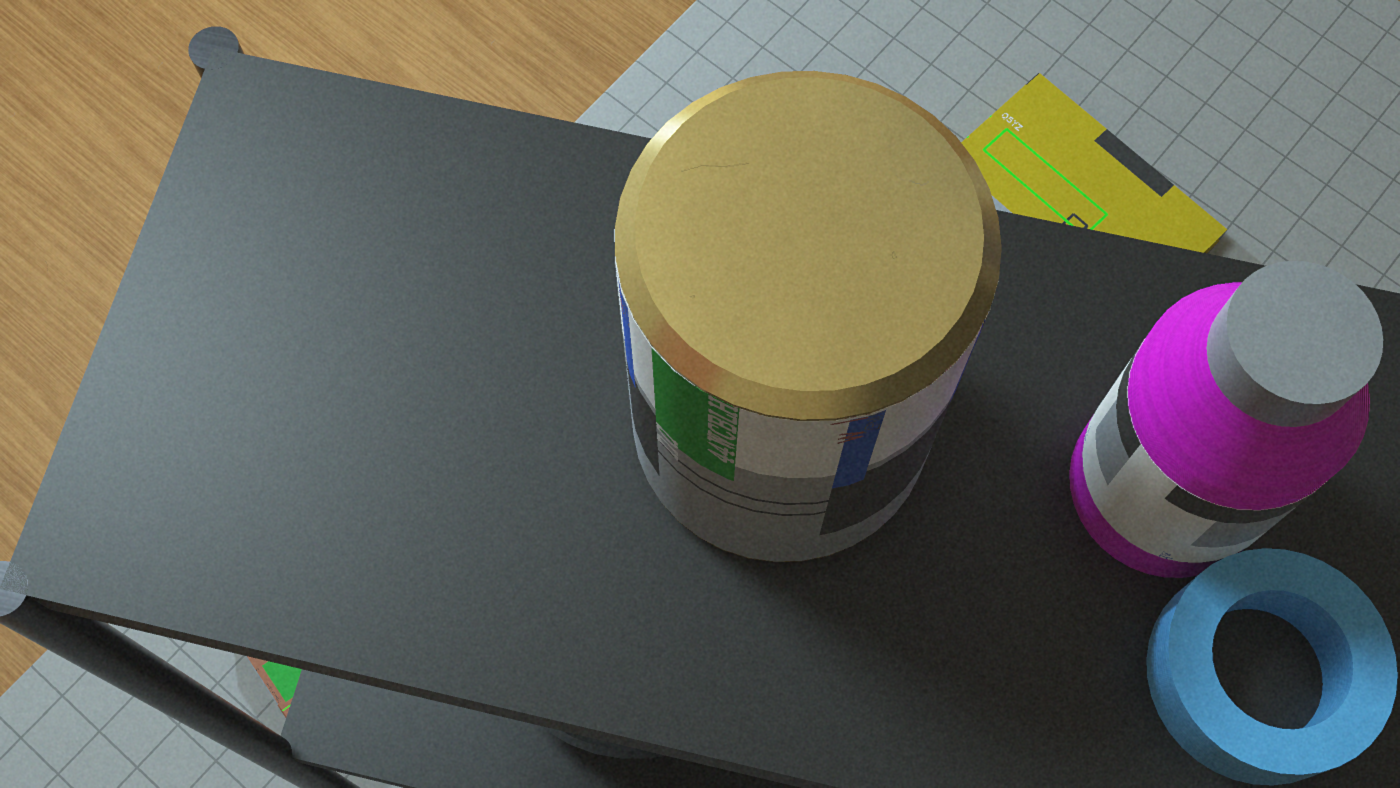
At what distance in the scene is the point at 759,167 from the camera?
1.014ft

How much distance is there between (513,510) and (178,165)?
0.135 meters

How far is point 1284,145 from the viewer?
108.0cm

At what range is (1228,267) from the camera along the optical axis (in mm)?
423

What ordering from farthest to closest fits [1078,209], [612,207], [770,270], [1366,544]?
[1078,209] → [612,207] → [1366,544] → [770,270]

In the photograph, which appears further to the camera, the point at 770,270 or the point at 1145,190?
the point at 1145,190

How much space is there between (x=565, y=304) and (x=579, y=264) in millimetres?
12

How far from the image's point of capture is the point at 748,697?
383mm

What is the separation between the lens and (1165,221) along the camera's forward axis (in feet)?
3.413

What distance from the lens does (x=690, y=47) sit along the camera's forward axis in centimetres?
110.5

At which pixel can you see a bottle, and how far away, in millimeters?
(1227, 418), 322 millimeters

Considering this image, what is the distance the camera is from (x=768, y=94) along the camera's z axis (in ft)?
1.033

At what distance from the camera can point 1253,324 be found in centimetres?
31.1

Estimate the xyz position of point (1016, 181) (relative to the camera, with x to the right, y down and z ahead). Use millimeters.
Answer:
(206, -138, 1050)

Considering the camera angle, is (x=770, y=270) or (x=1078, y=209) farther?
(x=1078, y=209)

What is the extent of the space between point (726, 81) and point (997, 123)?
184mm

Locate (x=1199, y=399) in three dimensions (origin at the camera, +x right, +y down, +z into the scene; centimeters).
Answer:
(10.1, 0.1, 32.6)

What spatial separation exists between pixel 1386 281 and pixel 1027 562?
0.754 metres
